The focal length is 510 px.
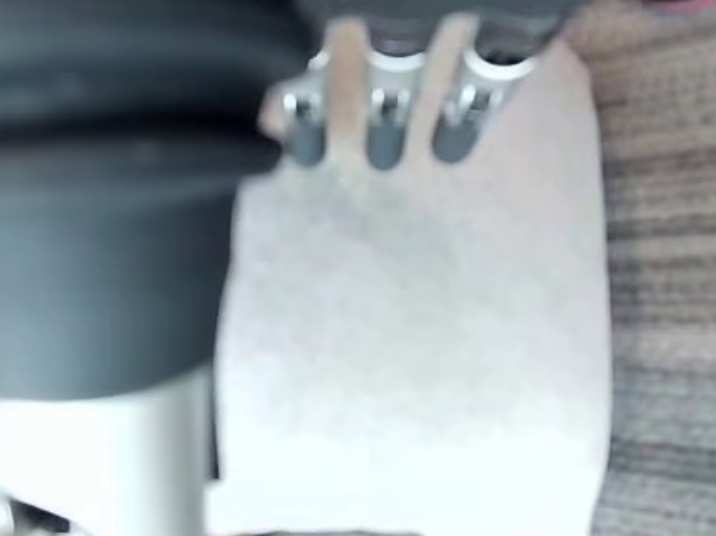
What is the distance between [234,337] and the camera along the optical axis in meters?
0.16

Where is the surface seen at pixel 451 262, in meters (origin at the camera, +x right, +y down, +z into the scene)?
(0.039, -0.002, 0.223)

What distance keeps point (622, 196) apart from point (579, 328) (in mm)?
156

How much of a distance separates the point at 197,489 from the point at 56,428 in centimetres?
2.5

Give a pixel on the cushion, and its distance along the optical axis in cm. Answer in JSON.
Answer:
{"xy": [417, 345], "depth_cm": 20.4}

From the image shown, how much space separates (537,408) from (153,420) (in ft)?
0.69

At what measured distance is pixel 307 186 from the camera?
18.3 cm

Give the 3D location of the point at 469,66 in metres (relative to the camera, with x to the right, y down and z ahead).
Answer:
(0.029, -0.053, 0.140)

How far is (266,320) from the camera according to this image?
0.542ft

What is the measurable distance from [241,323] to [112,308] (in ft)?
0.32

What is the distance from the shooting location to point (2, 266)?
5.7 cm

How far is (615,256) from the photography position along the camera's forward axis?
379 millimetres

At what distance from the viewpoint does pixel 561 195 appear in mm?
288

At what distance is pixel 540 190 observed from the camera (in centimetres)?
27.4

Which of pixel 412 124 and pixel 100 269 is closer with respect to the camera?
pixel 100 269

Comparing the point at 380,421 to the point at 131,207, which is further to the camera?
the point at 380,421

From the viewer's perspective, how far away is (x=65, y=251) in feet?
0.19

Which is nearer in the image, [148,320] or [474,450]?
[148,320]
